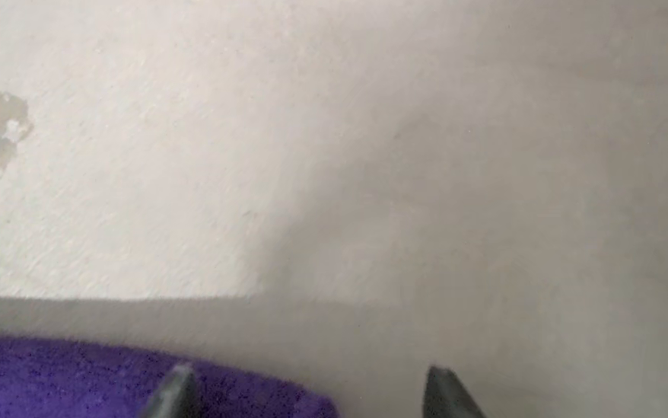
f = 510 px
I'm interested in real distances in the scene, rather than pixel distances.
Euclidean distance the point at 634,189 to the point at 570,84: 0.02m
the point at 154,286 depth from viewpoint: 0.13m
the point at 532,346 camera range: 0.11m
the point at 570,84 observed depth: 0.11m
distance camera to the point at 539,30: 0.11m
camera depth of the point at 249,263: 0.12m
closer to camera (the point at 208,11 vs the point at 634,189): the point at 634,189
